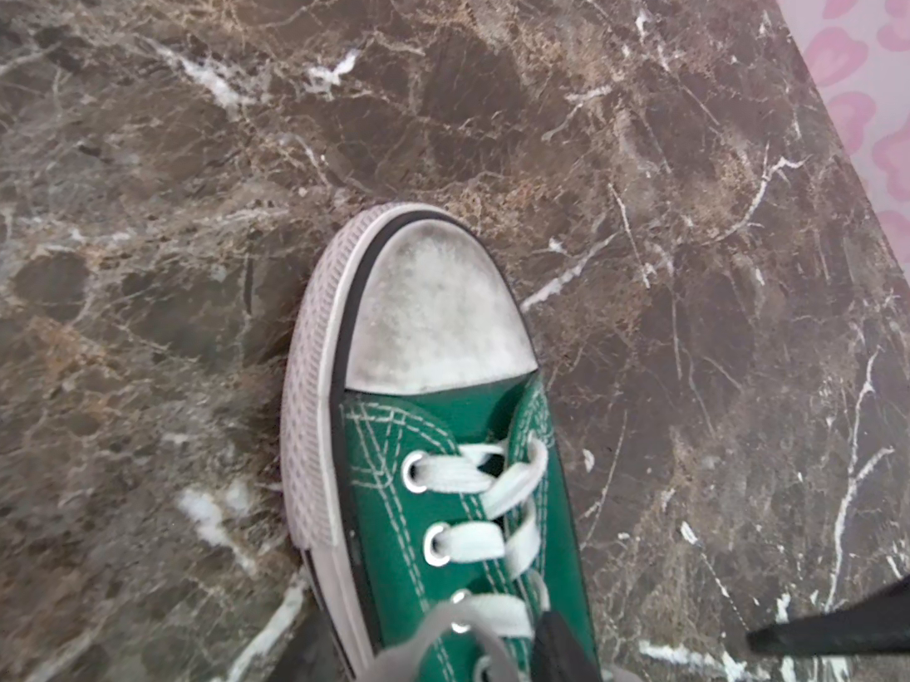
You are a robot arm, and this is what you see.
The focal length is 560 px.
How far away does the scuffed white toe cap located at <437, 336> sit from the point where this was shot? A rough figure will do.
15 cm

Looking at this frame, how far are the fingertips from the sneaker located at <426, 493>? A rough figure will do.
5 cm

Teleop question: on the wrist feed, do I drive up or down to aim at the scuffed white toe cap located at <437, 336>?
up

